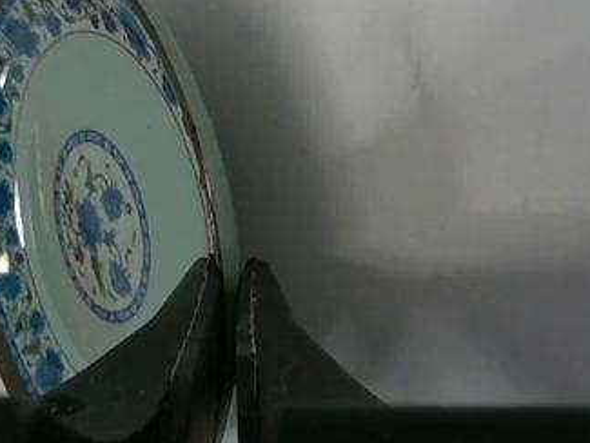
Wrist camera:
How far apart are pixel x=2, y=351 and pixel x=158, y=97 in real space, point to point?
around 11.7 centimeters
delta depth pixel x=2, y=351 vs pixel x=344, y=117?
around 8.3 centimeters
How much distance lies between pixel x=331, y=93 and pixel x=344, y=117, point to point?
around 0.6 centimeters
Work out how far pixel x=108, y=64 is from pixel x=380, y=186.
around 8.0 centimeters
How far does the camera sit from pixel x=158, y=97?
around 16.5 centimeters
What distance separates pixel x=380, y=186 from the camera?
around 14.4 centimeters
